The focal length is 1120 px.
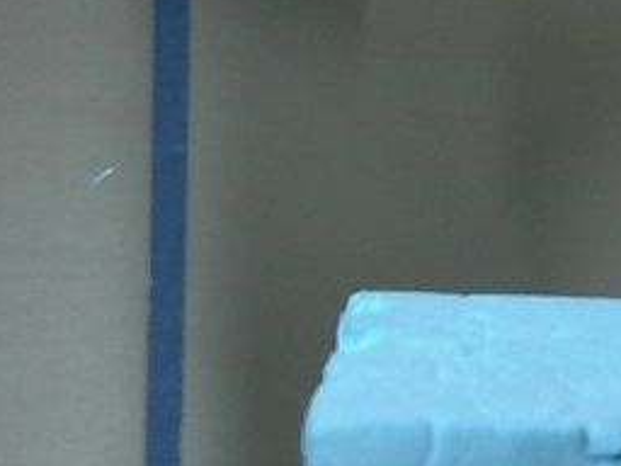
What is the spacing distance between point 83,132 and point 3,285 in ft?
0.155

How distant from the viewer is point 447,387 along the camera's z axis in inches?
5.16

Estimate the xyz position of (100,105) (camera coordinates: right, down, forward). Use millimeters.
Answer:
(-57, -35, 314)

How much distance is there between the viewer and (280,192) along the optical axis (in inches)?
12.36

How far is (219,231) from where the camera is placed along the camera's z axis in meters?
0.317

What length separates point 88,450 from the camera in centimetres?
32.8

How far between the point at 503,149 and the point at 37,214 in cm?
12.8

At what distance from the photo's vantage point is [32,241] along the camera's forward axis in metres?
0.321

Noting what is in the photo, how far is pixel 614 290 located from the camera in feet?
1.021

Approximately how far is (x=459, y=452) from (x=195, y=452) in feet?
0.694

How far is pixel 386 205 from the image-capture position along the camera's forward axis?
12.30 inches

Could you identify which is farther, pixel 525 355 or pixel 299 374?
pixel 299 374

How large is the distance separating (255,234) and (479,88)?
0.241 feet

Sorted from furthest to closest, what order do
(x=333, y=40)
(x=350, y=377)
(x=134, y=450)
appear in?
(x=134, y=450), (x=333, y=40), (x=350, y=377)

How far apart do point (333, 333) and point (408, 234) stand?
0.035m

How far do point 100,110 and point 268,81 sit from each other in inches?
1.81

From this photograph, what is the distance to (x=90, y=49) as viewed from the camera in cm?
31.2

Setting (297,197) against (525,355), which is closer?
(525,355)

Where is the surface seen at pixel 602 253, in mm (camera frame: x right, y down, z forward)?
(82, 6, 310)

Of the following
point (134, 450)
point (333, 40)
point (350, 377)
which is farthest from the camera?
point (134, 450)

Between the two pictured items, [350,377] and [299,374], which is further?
[299,374]

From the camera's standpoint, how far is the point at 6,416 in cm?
32.8

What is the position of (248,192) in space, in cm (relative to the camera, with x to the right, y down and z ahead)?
(-1.7, -1.1, 31.5)
